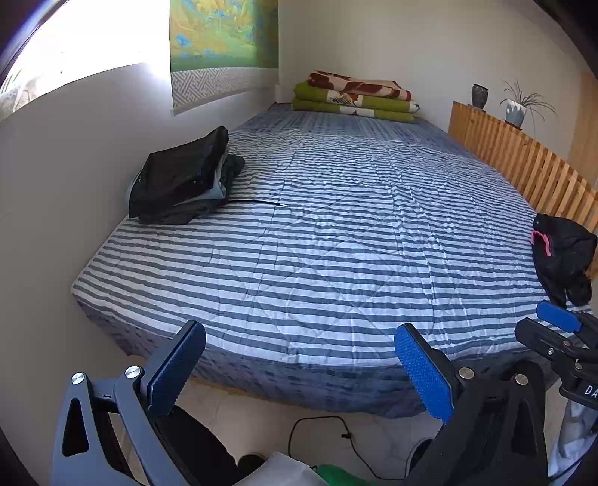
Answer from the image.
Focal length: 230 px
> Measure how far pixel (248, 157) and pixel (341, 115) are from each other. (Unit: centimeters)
92.2
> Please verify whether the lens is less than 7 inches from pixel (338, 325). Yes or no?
no
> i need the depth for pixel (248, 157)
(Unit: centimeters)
61.1
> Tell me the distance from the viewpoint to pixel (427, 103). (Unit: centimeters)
136.7
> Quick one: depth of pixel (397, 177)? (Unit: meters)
0.522
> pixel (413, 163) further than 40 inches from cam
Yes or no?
no
